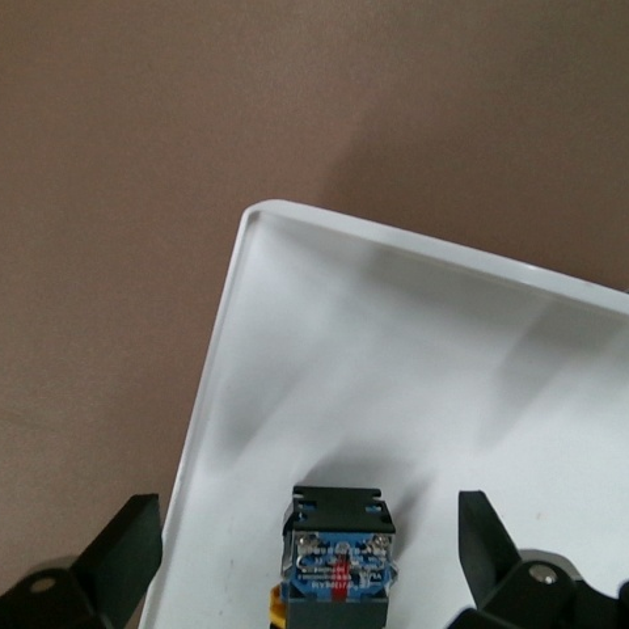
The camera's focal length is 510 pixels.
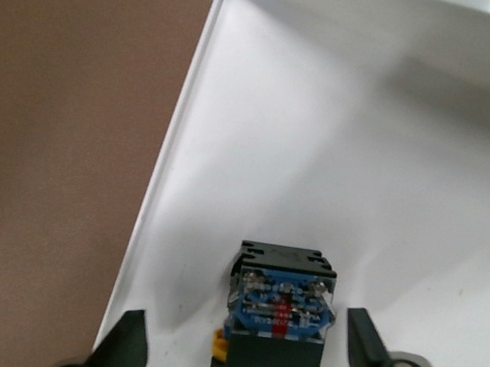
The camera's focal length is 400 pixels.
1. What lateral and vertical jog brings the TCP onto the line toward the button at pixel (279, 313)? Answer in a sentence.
For a straight-on approach to the button at pixel (279, 313), shift the end effector 1.3 centimetres right and 1.6 centimetres up.
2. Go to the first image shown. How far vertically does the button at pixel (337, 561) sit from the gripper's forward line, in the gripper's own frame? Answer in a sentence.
The vertical component of the button at pixel (337, 561)'s offset from the gripper axis, in the wrist image, is 1.7 centimetres down.
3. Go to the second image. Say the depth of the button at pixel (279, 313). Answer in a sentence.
From where the picture was taken, the button at pixel (279, 313) is about 13.6 centimetres away.
